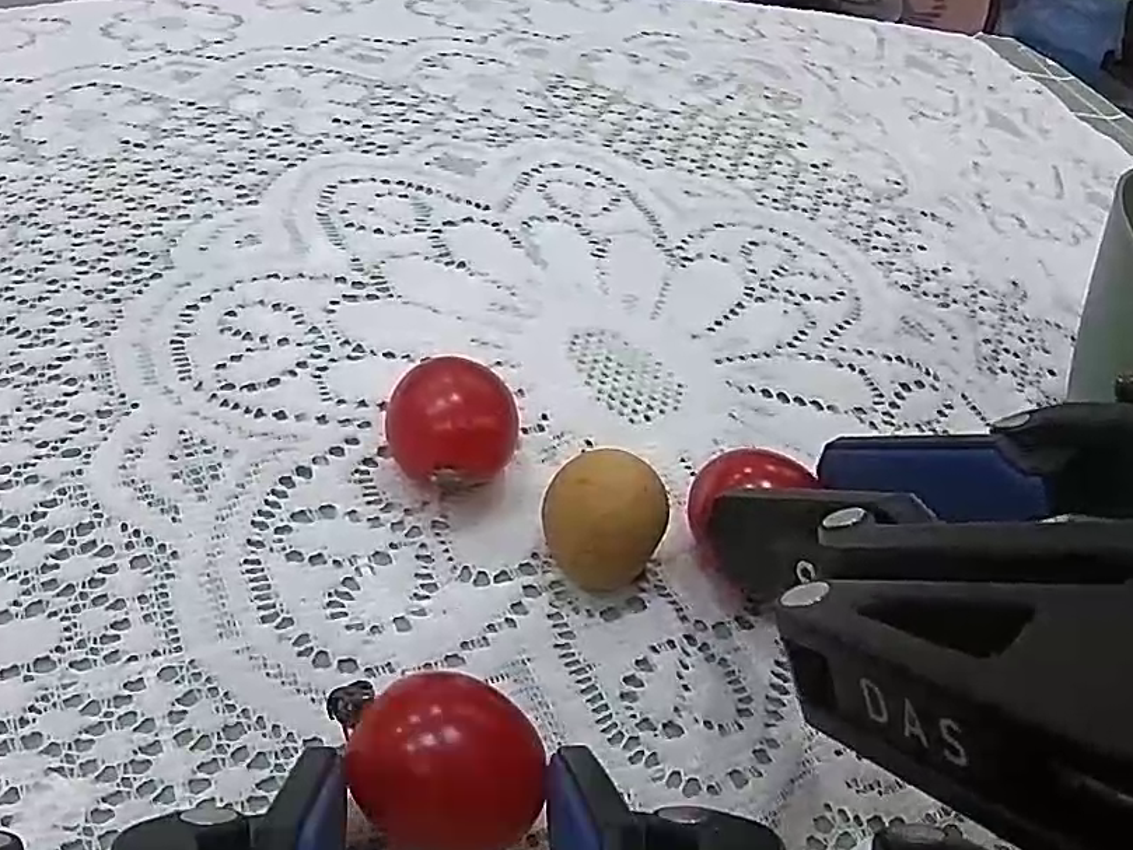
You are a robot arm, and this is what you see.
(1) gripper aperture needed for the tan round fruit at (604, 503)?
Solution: 0.024 m
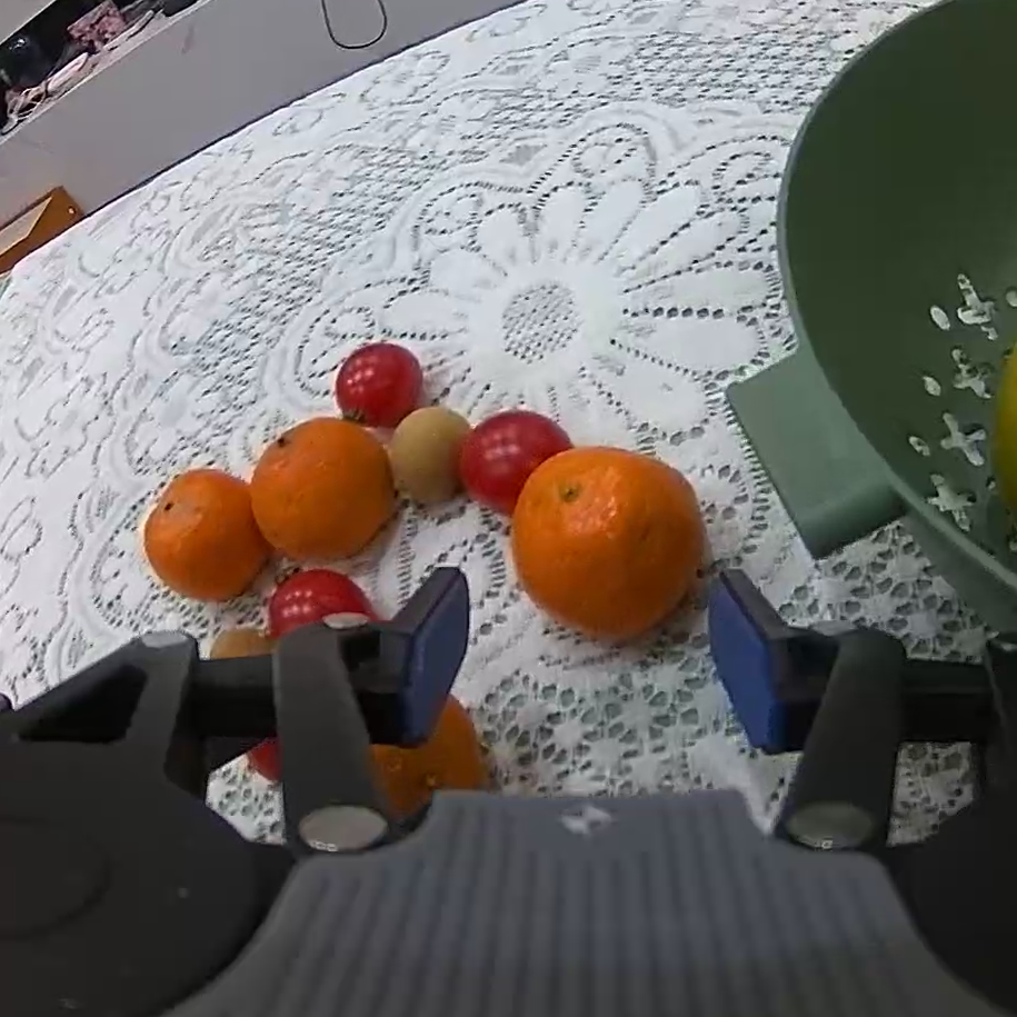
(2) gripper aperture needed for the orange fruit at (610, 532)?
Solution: 0.045 m
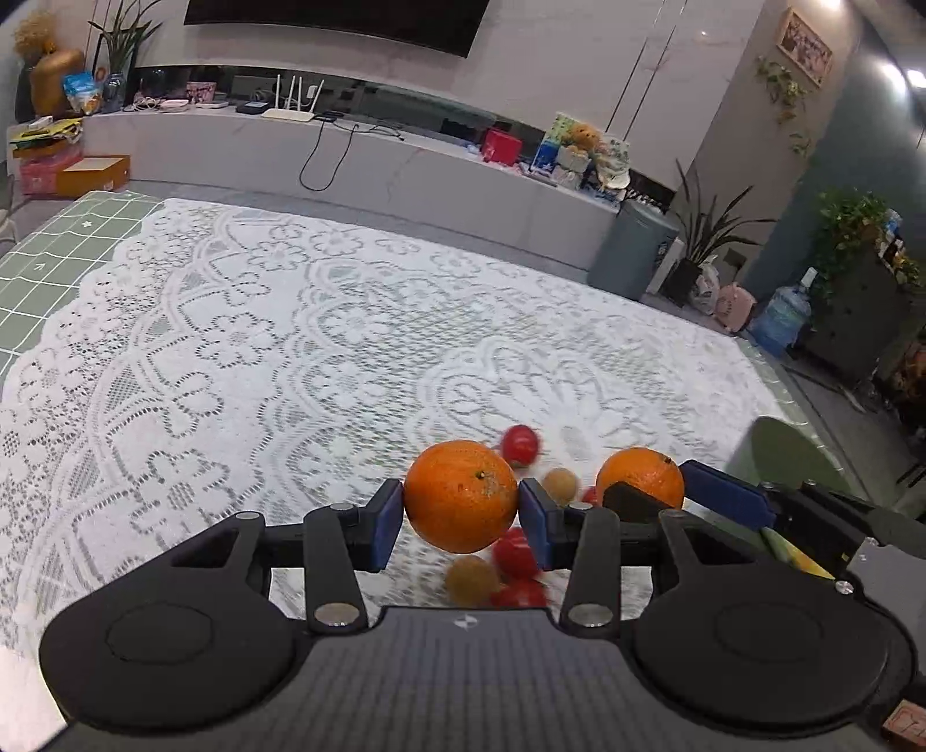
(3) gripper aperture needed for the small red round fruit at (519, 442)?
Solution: 0.026 m
